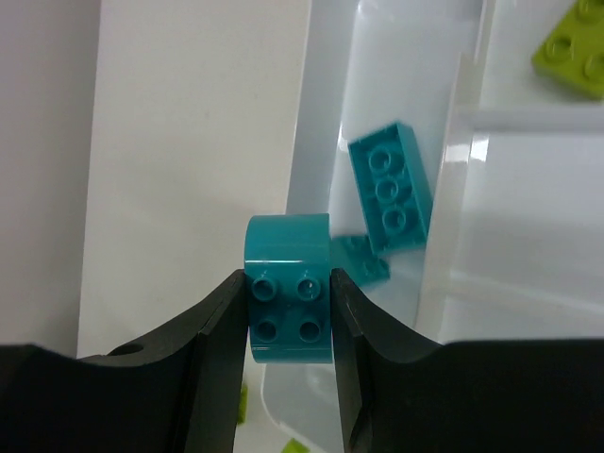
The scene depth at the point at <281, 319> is 138 millimetres.
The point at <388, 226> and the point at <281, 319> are 83 millimetres apart.
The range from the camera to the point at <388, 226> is 193 millimetres.
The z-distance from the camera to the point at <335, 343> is 122 millimetres.
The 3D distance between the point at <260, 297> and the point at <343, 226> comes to 114 millimetres.
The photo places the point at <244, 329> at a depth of 130 millimetres.
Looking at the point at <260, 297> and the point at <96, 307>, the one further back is the point at <96, 307>.
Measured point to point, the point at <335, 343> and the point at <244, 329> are 32 millimetres apart.
